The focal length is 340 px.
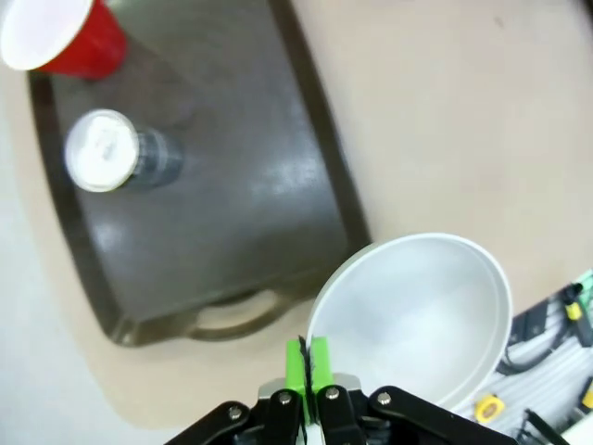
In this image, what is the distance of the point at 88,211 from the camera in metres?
0.295

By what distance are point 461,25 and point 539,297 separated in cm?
39.6

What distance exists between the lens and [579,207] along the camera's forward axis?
1.288 ft

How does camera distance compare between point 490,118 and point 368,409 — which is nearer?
point 368,409

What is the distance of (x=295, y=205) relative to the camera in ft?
1.045

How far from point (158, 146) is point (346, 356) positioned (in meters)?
0.210

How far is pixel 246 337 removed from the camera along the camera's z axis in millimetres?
337

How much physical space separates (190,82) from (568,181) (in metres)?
0.527

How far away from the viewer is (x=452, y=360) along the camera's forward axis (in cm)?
17.0

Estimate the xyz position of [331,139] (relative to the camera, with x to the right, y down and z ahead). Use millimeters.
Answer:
(40, -87, 313)

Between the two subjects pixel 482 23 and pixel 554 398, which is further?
pixel 554 398

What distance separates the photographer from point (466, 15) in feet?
1.028

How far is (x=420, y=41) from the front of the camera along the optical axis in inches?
12.27

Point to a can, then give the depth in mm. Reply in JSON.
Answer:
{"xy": [116, 161], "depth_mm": 193}

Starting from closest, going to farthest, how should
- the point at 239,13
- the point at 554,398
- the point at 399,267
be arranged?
the point at 399,267 < the point at 239,13 < the point at 554,398

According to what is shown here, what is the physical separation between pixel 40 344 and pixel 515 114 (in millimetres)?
658

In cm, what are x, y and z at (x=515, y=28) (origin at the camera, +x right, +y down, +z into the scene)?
(31.2, -27.8, 32.7)

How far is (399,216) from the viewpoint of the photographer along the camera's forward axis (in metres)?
0.342
